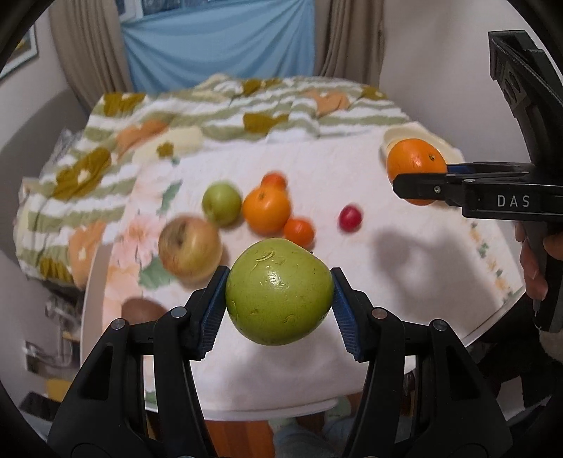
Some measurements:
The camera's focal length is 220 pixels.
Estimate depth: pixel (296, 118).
The distance from the camera to pixel (296, 118) is 0.683m.
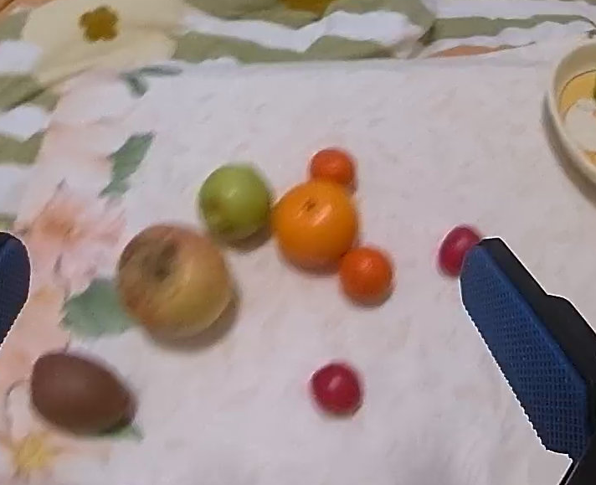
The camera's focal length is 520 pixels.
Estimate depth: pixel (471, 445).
The distance from the camera to pixel (471, 445) is 0.303m.
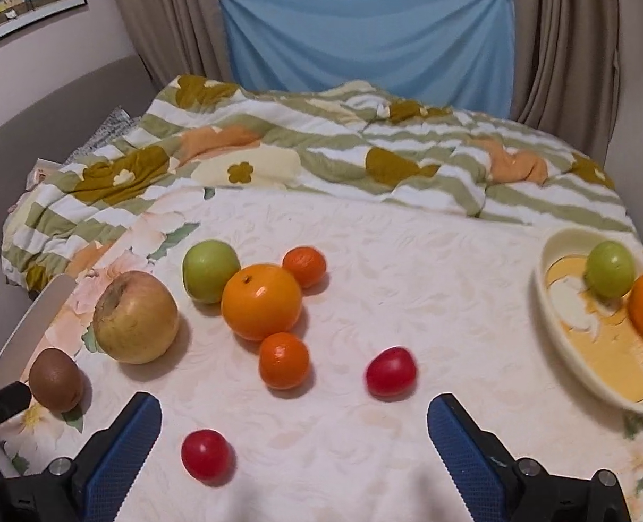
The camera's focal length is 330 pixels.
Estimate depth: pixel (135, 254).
The distance from the camera to pixel (135, 254) is 0.332m.
